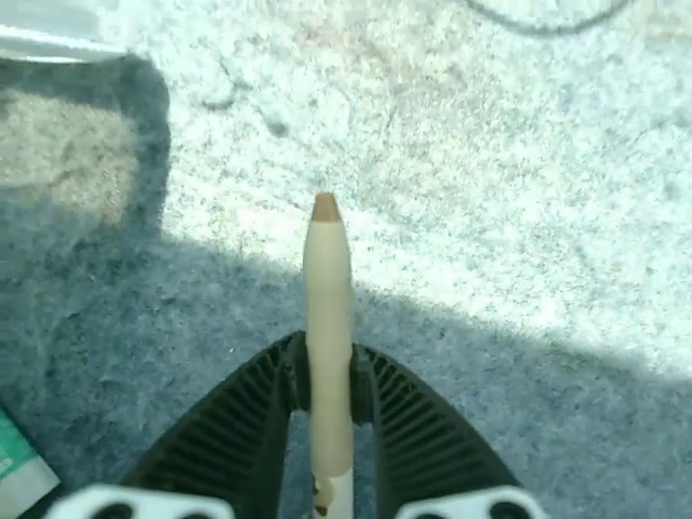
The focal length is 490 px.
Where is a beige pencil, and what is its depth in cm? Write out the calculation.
Location: (325, 281)
Edge pixels: (308, 356), (351, 355)
Span in pixels = sqrt((351 - 308)^2 + (356 - 355)^2) = 43 px
Physical span ≈ 1.0 cm
Depth = focal length * physical span / span in pixels = 490 * 1.0 / 43 = 11.4 cm
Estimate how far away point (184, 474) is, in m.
0.081
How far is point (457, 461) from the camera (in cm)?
8.6
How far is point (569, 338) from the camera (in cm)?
17.3
